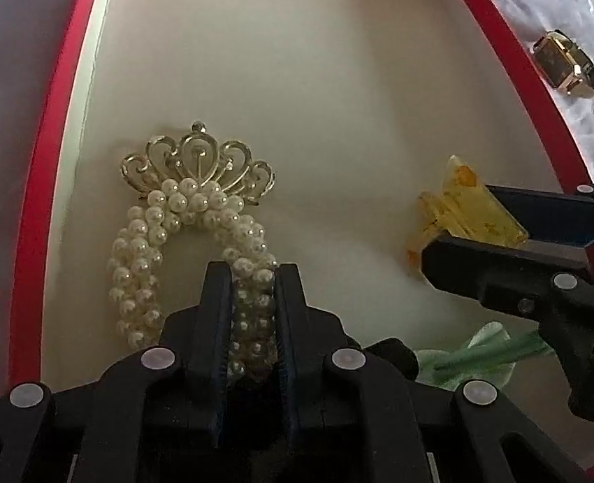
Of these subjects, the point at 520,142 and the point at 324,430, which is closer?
the point at 324,430

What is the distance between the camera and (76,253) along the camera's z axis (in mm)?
122

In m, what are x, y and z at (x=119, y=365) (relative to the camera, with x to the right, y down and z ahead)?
(-0.033, 0.025, 0.076)

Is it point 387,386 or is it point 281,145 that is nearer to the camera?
point 387,386

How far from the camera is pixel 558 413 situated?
0.140m

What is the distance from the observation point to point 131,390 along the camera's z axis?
0.233ft

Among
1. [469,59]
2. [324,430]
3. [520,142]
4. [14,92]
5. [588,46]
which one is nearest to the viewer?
[324,430]

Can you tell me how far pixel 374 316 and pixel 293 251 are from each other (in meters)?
0.035

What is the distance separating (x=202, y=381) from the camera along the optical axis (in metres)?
0.077

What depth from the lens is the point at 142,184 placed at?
0.133m

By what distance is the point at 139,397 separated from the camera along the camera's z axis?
7.0 centimetres

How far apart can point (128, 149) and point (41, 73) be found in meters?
0.051

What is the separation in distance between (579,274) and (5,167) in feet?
0.595

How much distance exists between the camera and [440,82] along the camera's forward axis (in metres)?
0.195

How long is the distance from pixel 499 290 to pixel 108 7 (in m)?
0.194

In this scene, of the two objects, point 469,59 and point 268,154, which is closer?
point 268,154

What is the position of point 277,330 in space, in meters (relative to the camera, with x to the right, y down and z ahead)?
(-0.004, 0.021, 0.099)

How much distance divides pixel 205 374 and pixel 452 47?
8.27 inches

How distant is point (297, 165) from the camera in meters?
0.157

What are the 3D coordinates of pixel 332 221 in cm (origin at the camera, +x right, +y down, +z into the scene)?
(1.3, -0.7, 15.2)

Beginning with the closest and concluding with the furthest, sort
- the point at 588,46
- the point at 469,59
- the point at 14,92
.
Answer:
1. the point at 14,92
2. the point at 469,59
3. the point at 588,46

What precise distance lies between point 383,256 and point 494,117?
103mm

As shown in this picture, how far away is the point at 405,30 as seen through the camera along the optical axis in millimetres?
205
